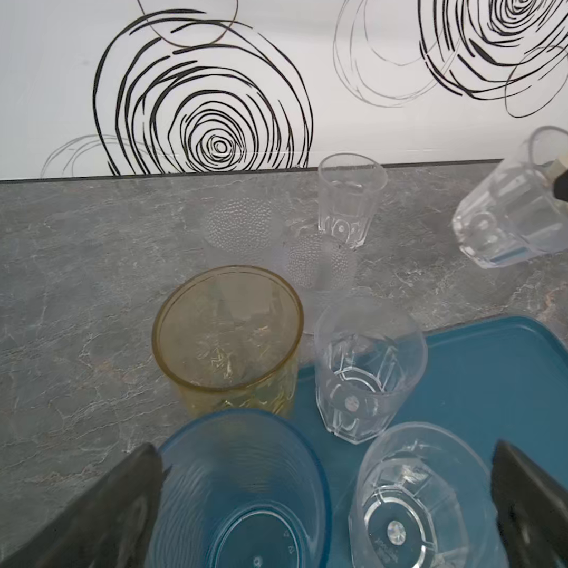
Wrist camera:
[INFO] nearest to tool tip (the tray near (501,371) vs the blue tumbler near (244,509)): The blue tumbler
